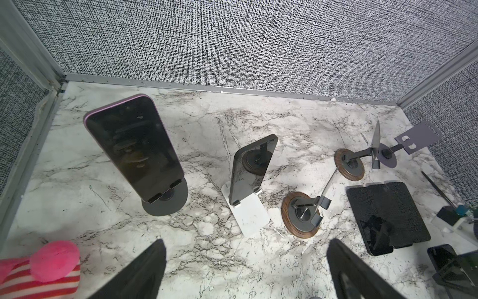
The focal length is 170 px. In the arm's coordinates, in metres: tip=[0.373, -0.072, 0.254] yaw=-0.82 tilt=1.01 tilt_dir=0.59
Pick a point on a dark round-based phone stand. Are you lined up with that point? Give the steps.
Dark round-based phone stand: pixel (171, 201)
Spot straight below the gripper: (210, 255)
Error right in the picture: about -0.082 m
Error up in the picture: about 0.083 m
Picture right, in the arm's axes = (cos(yaw), sin(yaw)) = (cos(-0.82), sin(-0.82)) = (0.682, -0.731)
Picture up, in the arm's axes = (-sin(yaw), cos(yaw)) = (0.731, 0.682)
Move = error right * picture right + error up * picture up = -0.082 * (0.682, -0.731) + 0.083 * (0.731, 0.682) = (0.005, 0.117) m
Target = tip + move = (0.373, -0.072) + (0.005, 0.117) = (0.378, 0.045) m
Length of the move = sqrt(0.005^2 + 0.117^2) = 0.117 m
Lined up (within 0.02 m)? 0.117 >= 0.02, so no
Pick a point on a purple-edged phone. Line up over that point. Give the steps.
Purple-edged phone: pixel (125, 127)
Spot straight below the gripper: (210, 255)
Error right in the picture: about -0.122 m
Error up in the picture: about 0.121 m
Picture right, in the arm's axes = (cos(yaw), sin(yaw)) = (cos(-0.82), sin(-0.82)) = (0.682, -0.731)
Picture up, in the arm's axes = (-sin(yaw), cos(yaw)) = (0.731, 0.682)
Move = error right * picture right + error up * picture up = -0.122 * (0.682, -0.731) + 0.121 * (0.731, 0.682) = (0.005, 0.172) m
Target = tip + move = (0.373, -0.072) + (0.005, 0.172) = (0.378, 0.100) m
Length of the move = sqrt(0.005^2 + 0.172^2) = 0.172 m
Lined up before moving (within 0.02 m)? 0.172 >= 0.02, so no
